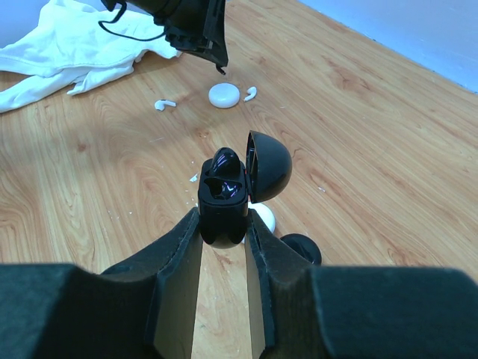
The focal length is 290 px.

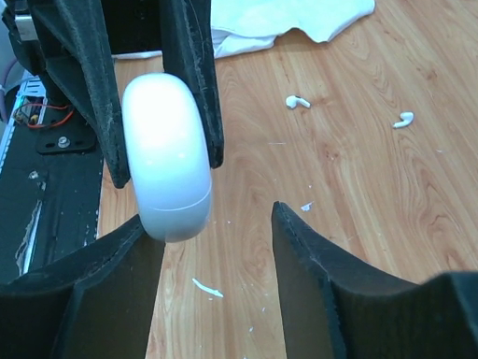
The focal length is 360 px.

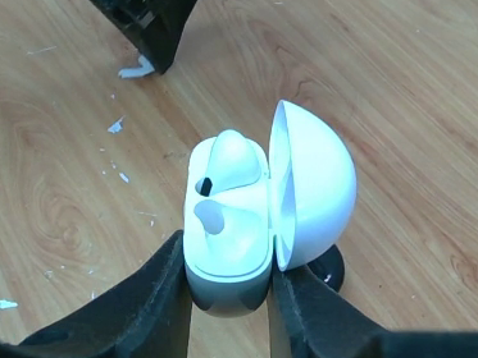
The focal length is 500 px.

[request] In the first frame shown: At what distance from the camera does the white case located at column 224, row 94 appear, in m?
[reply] 0.451
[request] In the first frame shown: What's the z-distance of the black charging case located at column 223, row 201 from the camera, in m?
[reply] 0.116
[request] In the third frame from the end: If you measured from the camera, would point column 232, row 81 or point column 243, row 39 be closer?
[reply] point column 232, row 81
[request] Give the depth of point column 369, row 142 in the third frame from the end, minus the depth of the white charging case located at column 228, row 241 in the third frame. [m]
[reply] 0.295
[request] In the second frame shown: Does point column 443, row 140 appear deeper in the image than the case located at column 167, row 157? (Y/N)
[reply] Y
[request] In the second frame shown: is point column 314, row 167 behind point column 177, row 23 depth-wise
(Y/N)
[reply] Y
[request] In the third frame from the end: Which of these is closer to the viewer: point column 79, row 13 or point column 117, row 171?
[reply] point column 117, row 171
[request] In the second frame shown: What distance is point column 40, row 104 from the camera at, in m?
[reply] 0.481
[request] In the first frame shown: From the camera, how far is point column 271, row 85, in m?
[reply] 0.500
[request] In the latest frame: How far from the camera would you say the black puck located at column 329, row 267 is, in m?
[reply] 0.278
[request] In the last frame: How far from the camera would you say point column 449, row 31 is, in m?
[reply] 0.440
